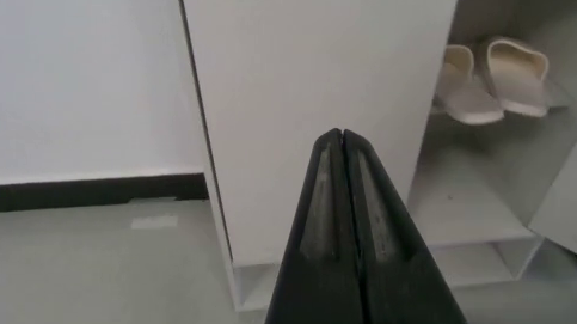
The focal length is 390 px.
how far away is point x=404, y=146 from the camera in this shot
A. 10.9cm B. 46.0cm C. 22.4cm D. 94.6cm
B. 46.0cm

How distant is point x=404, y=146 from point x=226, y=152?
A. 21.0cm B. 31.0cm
A. 21.0cm

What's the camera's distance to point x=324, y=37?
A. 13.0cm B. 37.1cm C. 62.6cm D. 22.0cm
B. 37.1cm

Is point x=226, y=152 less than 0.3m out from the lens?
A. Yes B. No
B. No

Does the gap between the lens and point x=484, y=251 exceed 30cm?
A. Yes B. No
A. Yes

